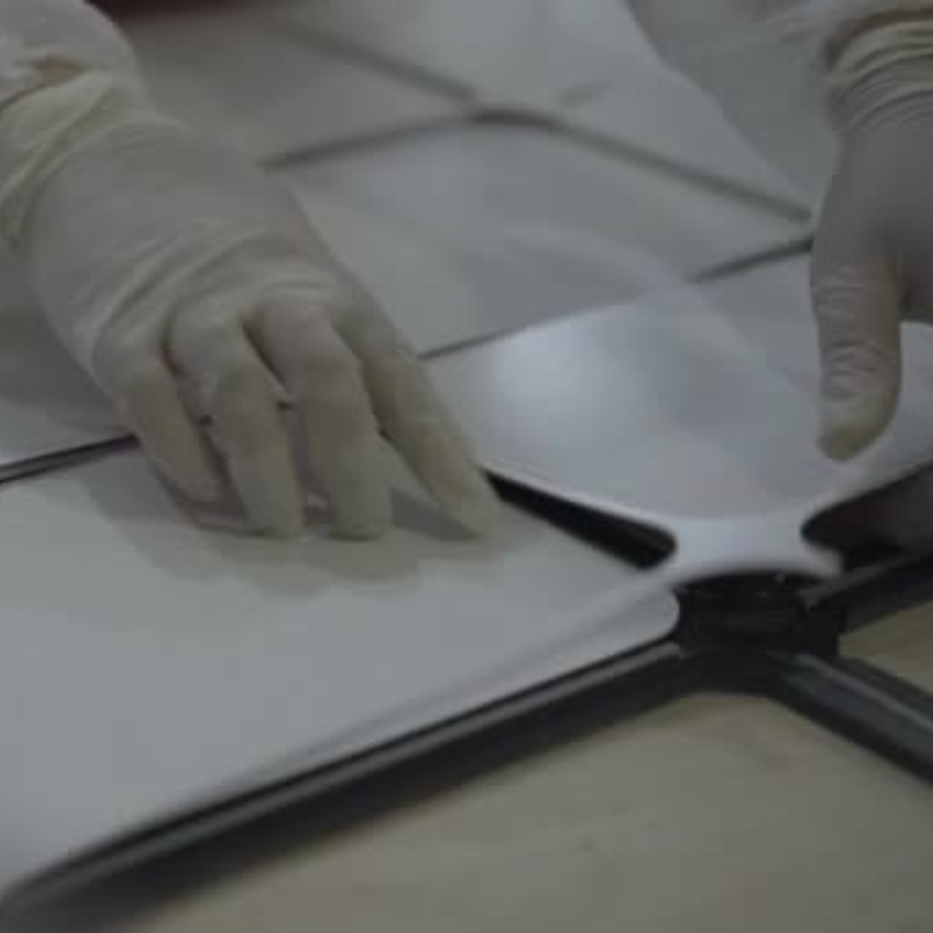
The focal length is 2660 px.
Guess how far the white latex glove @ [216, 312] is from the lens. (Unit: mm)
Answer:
~781 mm
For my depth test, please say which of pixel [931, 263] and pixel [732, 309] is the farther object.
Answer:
pixel [732, 309]
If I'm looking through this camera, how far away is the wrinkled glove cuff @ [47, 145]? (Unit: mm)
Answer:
~842 mm
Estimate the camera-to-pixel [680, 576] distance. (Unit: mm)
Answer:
~747 mm
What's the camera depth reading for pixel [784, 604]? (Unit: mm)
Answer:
~733 mm
